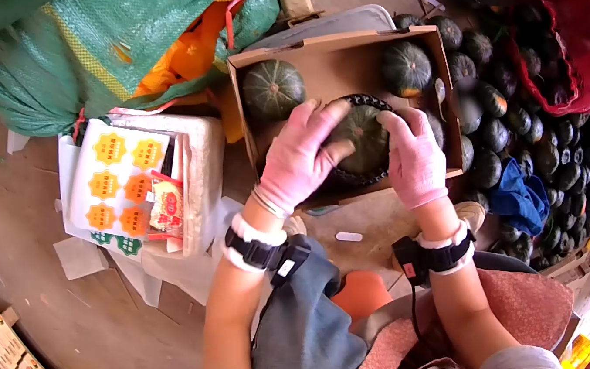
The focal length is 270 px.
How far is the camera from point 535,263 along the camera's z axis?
622 millimetres

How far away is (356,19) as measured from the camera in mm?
404

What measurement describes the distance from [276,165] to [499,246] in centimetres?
74.7

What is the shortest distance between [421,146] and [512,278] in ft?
0.85

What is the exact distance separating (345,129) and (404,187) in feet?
0.34

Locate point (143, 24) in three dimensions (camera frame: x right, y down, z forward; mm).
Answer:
(-174, -178, 226)

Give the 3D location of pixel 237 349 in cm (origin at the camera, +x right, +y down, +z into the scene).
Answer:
(-6.6, 18.8, 25.8)

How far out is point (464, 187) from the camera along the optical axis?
1.823 ft

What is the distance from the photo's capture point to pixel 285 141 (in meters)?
0.32

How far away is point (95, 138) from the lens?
0.31 metres

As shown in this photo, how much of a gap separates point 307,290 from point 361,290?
0.34 metres

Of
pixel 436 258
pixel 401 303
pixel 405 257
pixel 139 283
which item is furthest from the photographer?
pixel 139 283

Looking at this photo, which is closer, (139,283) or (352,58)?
(352,58)

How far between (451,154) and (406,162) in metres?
0.17

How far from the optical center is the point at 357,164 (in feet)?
1.12

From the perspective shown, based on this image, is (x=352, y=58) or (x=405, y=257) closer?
(x=405, y=257)

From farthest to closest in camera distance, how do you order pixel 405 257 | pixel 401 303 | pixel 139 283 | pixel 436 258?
pixel 139 283 > pixel 401 303 > pixel 405 257 > pixel 436 258

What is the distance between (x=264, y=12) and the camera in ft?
1.21

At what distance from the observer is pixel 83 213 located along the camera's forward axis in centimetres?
34.9

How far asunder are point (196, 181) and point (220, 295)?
18.7cm

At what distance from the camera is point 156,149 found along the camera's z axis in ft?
1.30

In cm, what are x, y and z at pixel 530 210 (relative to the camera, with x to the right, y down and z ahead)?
(59.6, 7.3, 47.7)

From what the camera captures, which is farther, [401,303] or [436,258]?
[401,303]
